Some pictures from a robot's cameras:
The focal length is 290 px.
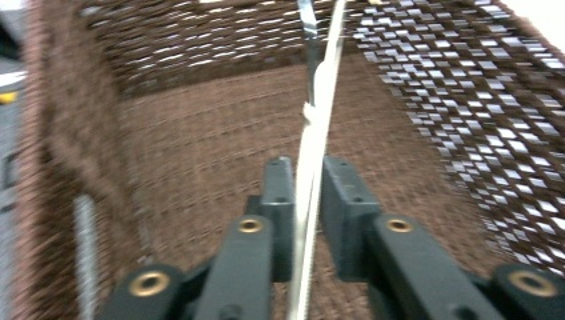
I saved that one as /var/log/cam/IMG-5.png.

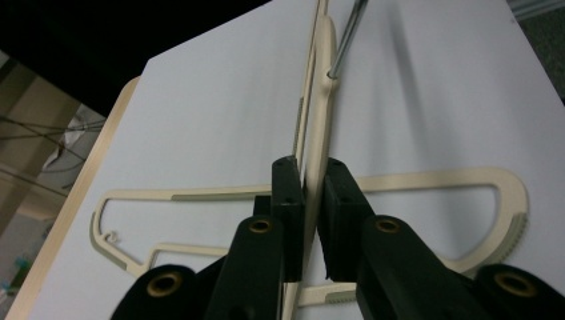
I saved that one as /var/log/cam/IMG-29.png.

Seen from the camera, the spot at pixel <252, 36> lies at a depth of 39.0 centimeters.
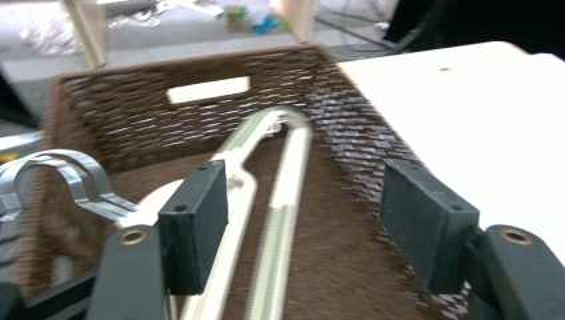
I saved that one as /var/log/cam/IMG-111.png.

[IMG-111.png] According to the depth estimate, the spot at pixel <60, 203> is 19.9 centimeters from the camera.
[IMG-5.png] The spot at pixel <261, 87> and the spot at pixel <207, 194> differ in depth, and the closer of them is the spot at pixel <207, 194>.
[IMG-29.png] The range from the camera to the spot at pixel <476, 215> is 16.9 centimeters.
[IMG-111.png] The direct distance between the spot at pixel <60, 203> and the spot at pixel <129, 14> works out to 207.8 centimeters.
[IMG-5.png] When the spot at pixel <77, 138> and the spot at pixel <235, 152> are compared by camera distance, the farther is the spot at pixel <235, 152>.
